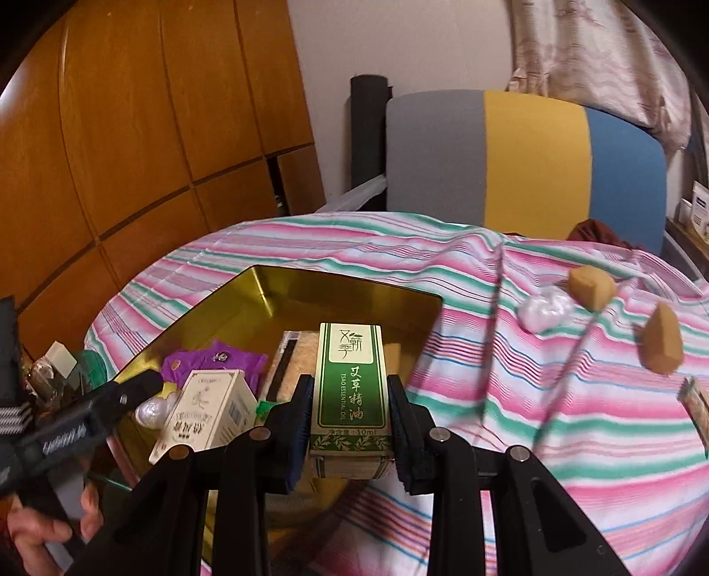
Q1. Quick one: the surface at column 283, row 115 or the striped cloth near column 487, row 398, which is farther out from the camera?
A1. the surface at column 283, row 115

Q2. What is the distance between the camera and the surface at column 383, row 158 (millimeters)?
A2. approximately 984mm

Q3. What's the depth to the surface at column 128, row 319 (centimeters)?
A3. approximately 42.4cm

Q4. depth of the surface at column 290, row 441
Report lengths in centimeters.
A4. approximately 7.7cm

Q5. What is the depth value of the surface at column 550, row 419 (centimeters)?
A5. approximately 16.4cm

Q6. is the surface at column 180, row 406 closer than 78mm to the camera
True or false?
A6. false

